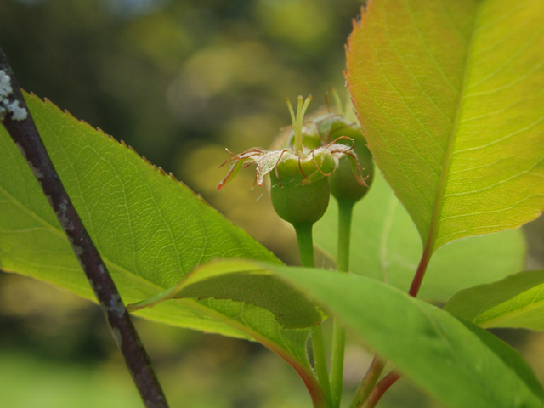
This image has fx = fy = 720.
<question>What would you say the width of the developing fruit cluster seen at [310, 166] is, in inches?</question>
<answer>0.7</answer>
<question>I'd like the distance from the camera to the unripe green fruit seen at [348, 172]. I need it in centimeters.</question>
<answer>8.4</answer>
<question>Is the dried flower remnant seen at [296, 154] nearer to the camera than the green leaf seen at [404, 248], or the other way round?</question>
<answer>dried flower remnant</answer>
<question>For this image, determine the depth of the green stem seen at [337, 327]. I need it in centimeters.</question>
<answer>7.7</answer>
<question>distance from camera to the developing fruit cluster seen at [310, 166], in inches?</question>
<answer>3.0</answer>
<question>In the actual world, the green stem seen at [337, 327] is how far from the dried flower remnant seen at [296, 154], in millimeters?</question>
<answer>19</answer>
